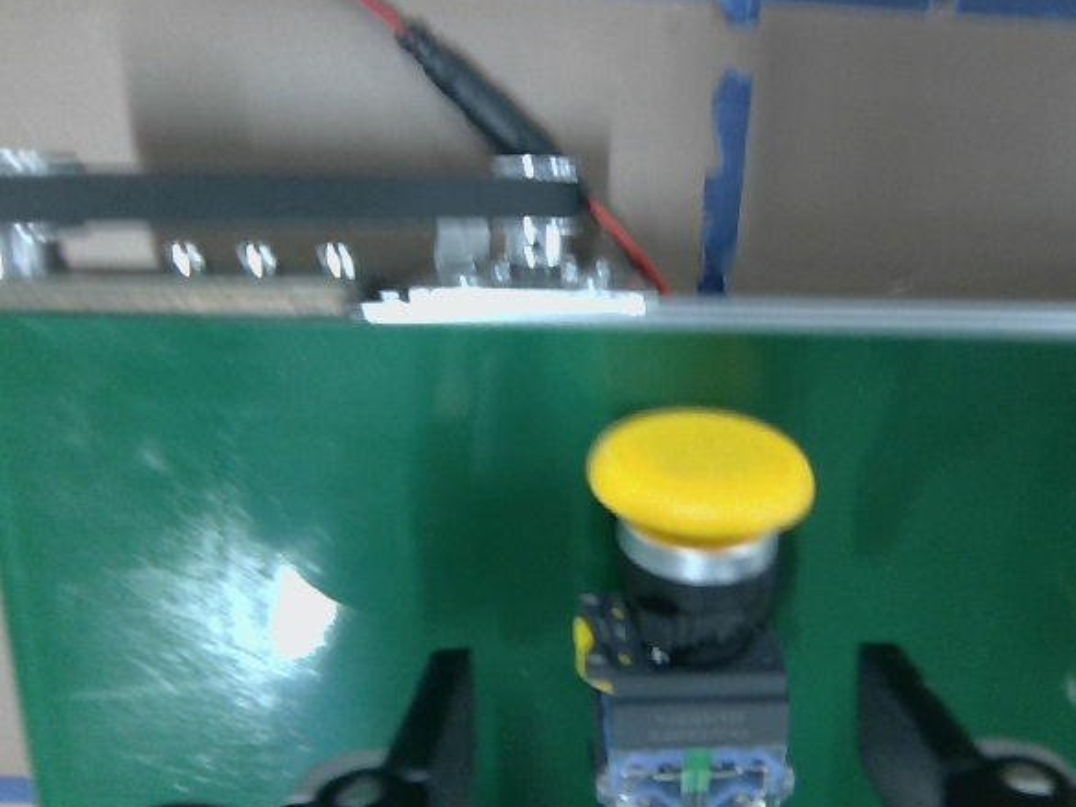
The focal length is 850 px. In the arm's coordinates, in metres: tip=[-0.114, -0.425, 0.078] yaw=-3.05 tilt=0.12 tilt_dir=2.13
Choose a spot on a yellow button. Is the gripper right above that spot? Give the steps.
Yellow button: pixel (701, 477)
Spot straight below the gripper: (659, 684)
Gap right in the picture: about 0.009 m
Gap up in the picture: about 0.038 m
Picture right, in the arm's axes = (cos(yaw), sin(yaw)) = (cos(-3.05), sin(-3.05)) = (-0.996, -0.091)
Picture up, in the arm's axes = (-sin(yaw), cos(yaw)) = (0.091, -0.996)
Move = gap right * picture right + gap up * picture up = 0.009 * (-0.996, -0.091) + 0.038 * (0.091, -0.996) = (-0.006, -0.039) m
New position = tip + move = (-0.114, -0.425) + (-0.006, -0.039) = (-0.120, -0.464) m
Length of the move = sqrt((-0.006)^2 + (-0.039)^2) = 0.039 m
Lined up (within 0.02 m)? 0.039 >= 0.02, so no
